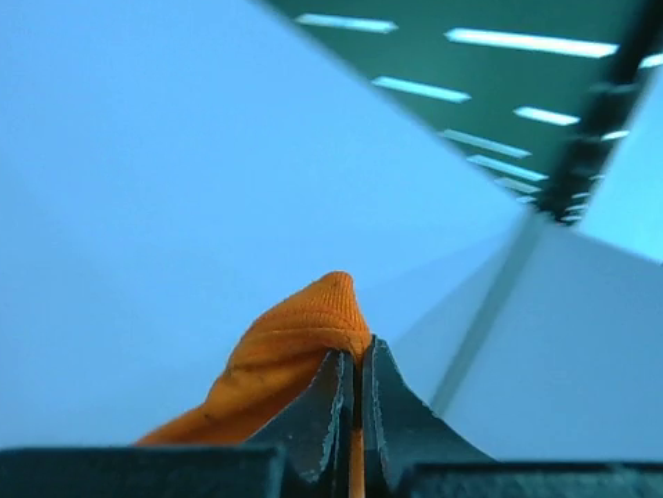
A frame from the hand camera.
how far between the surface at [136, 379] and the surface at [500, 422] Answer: 21.6 in
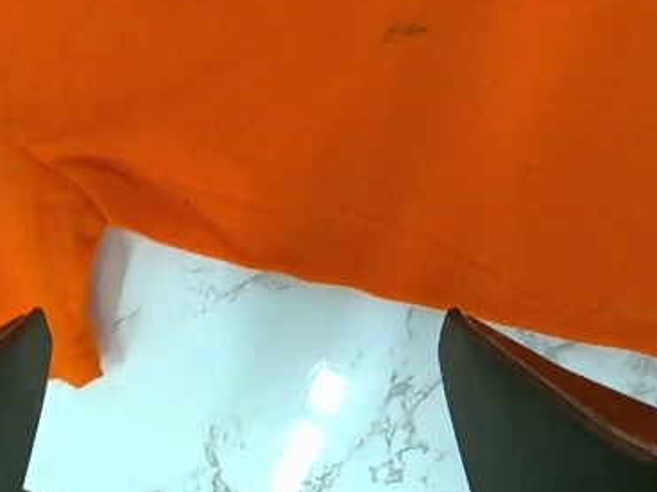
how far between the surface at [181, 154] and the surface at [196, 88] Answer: 0.9 in
